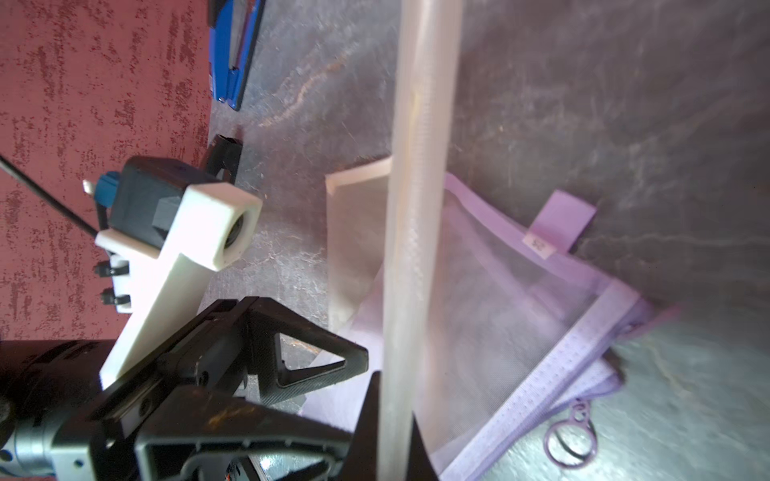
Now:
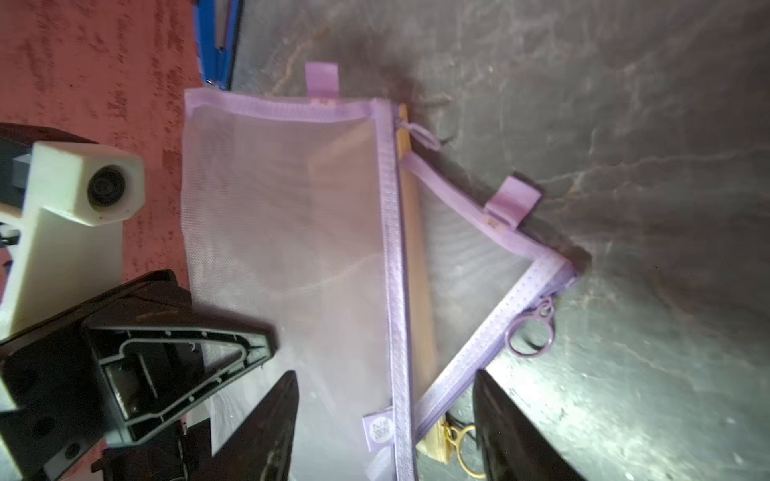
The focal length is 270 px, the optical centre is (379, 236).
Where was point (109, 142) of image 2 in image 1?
[114, 149]
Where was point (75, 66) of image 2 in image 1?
[86, 74]
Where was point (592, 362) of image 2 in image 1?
[592, 426]
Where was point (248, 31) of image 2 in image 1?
[261, 55]
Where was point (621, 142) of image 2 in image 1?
[625, 216]
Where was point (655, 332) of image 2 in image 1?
[654, 405]
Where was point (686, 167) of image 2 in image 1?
[686, 249]
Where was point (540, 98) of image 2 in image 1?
[547, 163]
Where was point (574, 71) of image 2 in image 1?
[581, 142]
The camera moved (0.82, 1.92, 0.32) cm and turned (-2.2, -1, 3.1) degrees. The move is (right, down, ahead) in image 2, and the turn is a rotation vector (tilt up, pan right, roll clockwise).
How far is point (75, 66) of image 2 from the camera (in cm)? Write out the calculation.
Match in image 1: (86, 74)
Lens distortion: small, but non-square pixels can throw off triangulation
Estimated depth ≈ 42.0 cm
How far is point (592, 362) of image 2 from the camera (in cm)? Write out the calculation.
Match in image 1: (592, 426)
Lens distortion: small, but non-square pixels can throw off triangulation
Estimated depth ≈ 12.8 cm
